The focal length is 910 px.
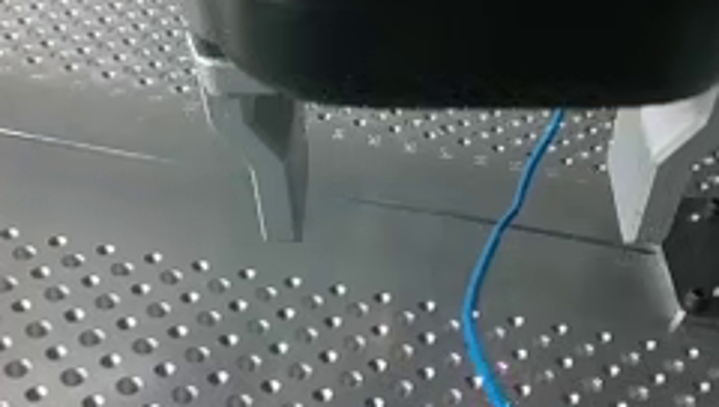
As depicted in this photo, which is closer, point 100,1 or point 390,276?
point 390,276

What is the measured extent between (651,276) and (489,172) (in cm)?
10.3

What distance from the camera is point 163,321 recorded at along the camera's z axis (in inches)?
14.44

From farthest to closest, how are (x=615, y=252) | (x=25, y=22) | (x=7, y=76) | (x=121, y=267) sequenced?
(x=25, y=22) → (x=7, y=76) → (x=615, y=252) → (x=121, y=267)

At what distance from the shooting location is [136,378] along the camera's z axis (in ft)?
1.124

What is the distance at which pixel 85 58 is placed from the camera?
51.1cm

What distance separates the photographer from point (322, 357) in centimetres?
36.9

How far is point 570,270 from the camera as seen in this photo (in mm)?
436

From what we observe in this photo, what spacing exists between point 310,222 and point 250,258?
0.040 meters

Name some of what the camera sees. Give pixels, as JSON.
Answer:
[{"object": "blue cable", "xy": [474, 282]}]

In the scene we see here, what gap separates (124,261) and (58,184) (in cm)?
6.1

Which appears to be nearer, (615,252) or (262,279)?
(262,279)

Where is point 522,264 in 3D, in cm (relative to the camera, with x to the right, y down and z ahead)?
(7.8, 2.9, 43.2)

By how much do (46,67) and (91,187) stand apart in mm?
108

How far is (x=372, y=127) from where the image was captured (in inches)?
19.95

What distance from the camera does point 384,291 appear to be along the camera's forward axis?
0.401 m

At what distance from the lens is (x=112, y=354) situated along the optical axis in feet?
1.146

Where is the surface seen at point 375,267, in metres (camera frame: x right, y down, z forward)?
(0.008, 0.029, 0.413)
